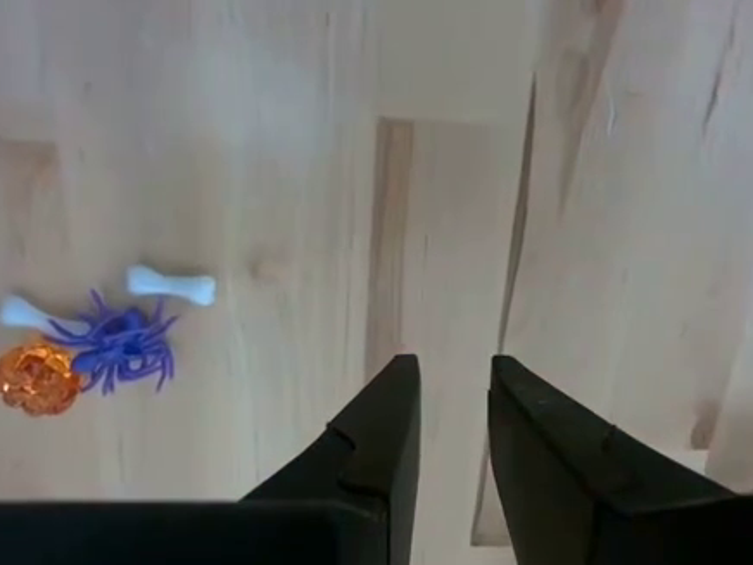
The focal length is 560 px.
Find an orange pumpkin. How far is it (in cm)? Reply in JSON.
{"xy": [35, 379], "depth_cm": 16.4}
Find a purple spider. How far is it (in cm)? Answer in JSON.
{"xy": [121, 344], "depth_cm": 16.6}
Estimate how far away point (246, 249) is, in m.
0.167
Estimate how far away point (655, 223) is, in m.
0.178
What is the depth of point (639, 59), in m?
0.160
